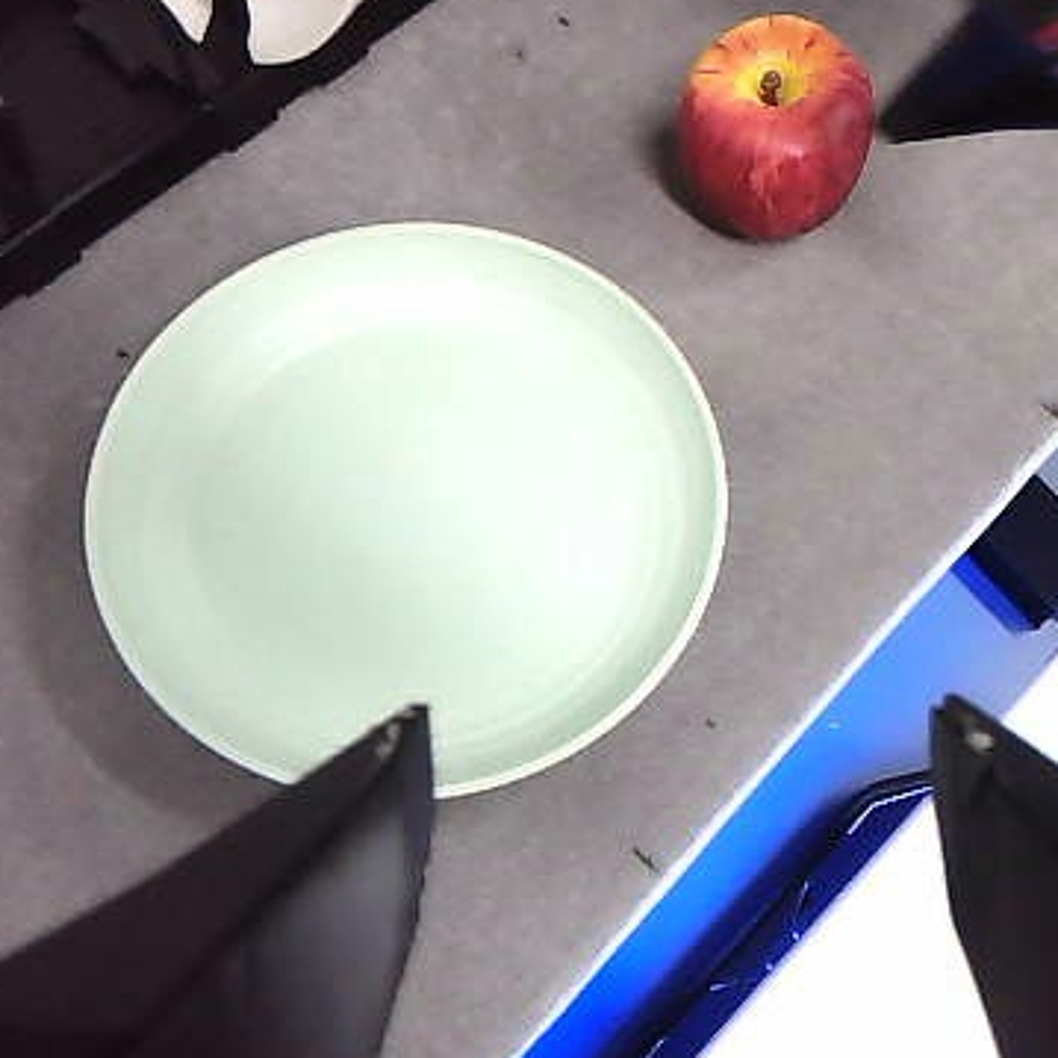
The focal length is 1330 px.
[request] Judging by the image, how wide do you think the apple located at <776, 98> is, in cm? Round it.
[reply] approximately 7 centimetres
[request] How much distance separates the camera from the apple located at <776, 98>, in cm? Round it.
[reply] approximately 47 centimetres
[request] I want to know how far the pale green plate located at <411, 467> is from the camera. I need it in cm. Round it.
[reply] approximately 45 centimetres
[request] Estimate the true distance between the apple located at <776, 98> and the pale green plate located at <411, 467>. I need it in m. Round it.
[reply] approximately 0.18 metres
